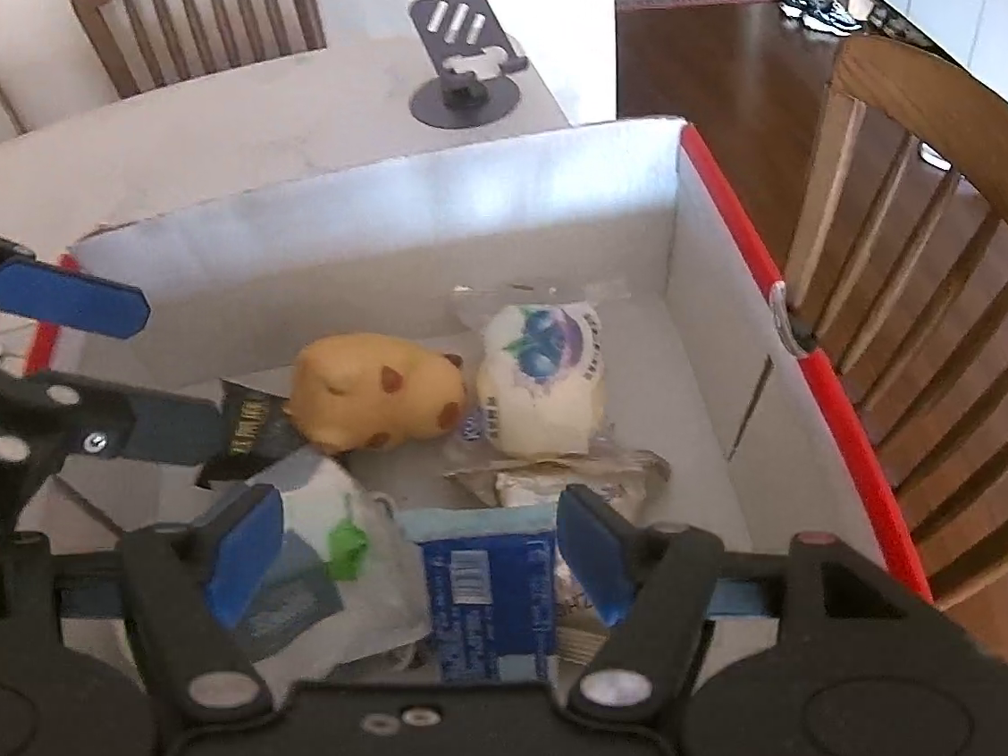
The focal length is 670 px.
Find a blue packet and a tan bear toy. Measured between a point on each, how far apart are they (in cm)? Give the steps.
Blue packet: pixel (483, 582), depth ≈ 20.1 cm
Tan bear toy: pixel (380, 394), depth ≈ 25.4 cm
Offset across the image ≈ 6.6 cm
Depth offset = 25.4 - 20.1 = 5.3 cm
Distance = sqrt(offset across the image^2 + depth offset^2) = sqrt(6.6^2 + 5.3^2) = 8.5 cm
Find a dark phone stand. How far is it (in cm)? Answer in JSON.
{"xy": [465, 63], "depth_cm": 41.6}
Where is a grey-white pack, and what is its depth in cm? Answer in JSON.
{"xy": [331, 537], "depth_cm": 20.4}
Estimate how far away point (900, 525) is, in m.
0.136
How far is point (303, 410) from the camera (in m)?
0.256
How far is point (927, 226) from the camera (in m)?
0.464
